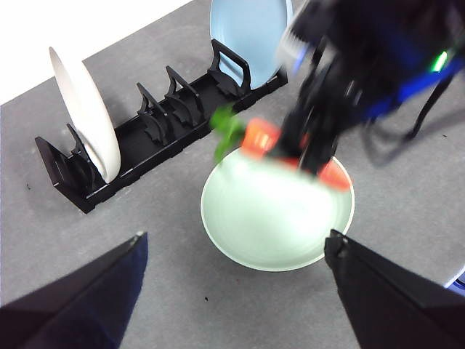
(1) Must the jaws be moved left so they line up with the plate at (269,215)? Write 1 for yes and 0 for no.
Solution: 0
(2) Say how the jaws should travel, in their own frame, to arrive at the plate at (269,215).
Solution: right: 44 mm, down: 136 mm, forward: 285 mm
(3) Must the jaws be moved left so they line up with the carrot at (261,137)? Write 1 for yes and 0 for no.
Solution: 0
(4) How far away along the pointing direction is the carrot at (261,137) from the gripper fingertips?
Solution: 164 mm
